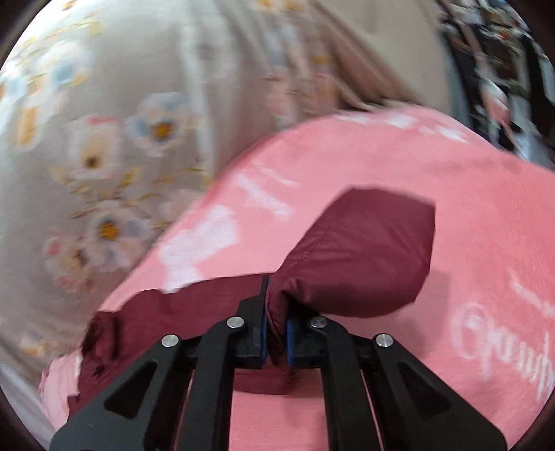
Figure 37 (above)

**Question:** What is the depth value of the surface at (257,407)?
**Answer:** 16.2 cm.

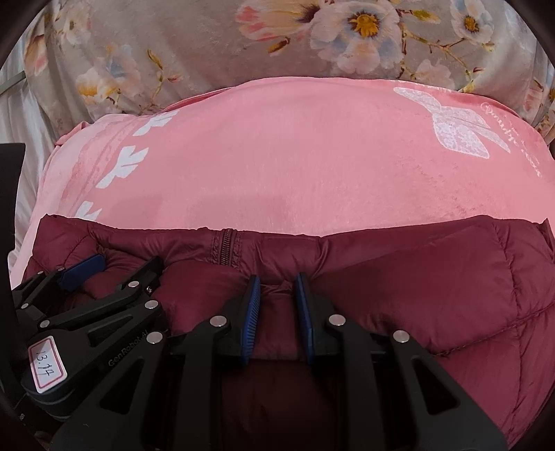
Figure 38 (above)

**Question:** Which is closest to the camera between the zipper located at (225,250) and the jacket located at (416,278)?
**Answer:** The jacket.

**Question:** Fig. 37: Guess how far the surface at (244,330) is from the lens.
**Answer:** 7.8 cm.

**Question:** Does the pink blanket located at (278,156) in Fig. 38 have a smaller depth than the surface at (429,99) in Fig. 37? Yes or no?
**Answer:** Yes.

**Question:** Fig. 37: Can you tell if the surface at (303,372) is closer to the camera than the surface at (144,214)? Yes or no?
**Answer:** Yes.

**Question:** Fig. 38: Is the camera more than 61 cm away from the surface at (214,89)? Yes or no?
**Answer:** No.

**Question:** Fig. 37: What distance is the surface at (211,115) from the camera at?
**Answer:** 47.5 cm.

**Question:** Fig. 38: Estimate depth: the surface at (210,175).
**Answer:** 23.5 cm.

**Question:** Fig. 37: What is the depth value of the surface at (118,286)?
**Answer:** 51.9 cm.

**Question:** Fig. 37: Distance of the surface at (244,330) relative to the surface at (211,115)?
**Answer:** 53.3 cm.

